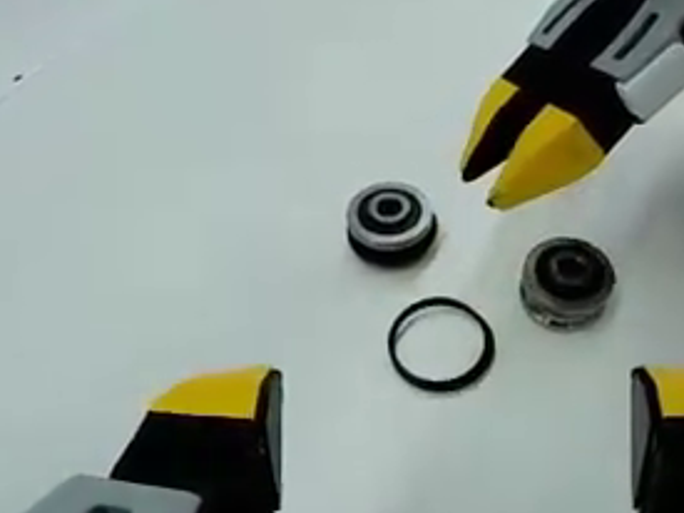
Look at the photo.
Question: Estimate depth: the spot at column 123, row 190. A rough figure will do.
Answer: 12 inches

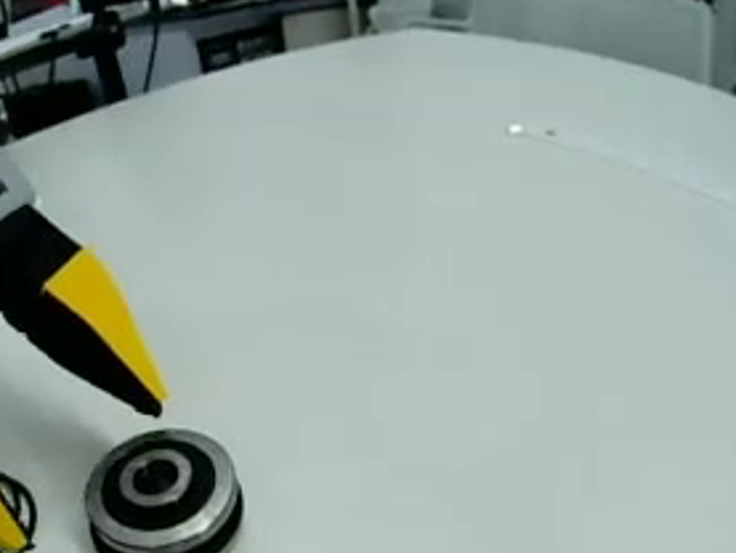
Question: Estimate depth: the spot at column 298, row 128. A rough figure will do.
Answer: 18 inches

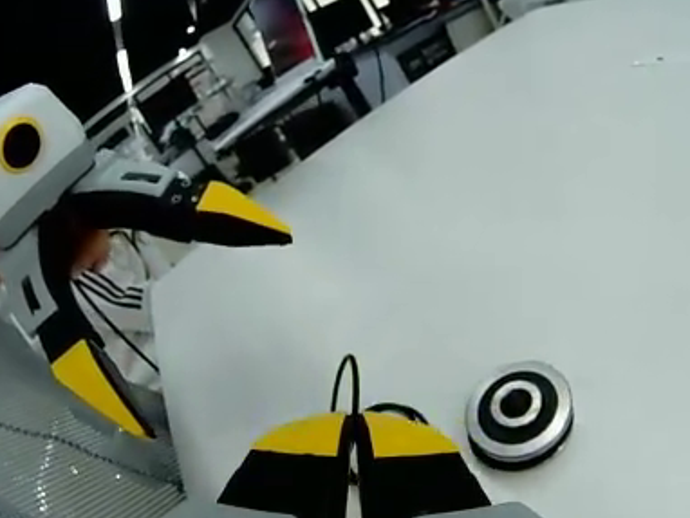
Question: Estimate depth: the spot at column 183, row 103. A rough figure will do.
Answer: 118 inches

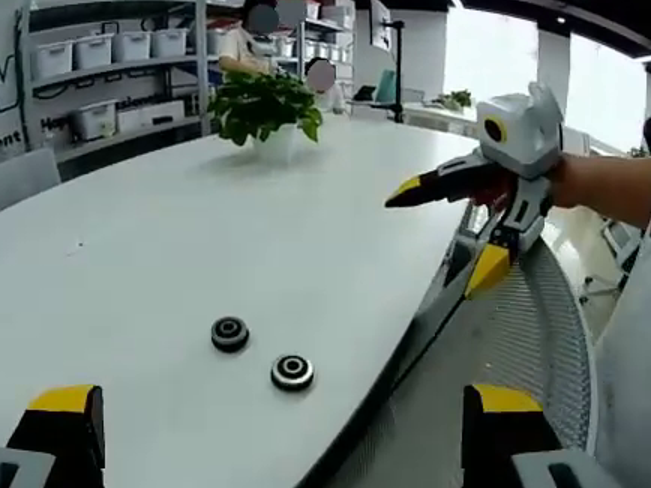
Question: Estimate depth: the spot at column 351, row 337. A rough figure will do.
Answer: 15 inches

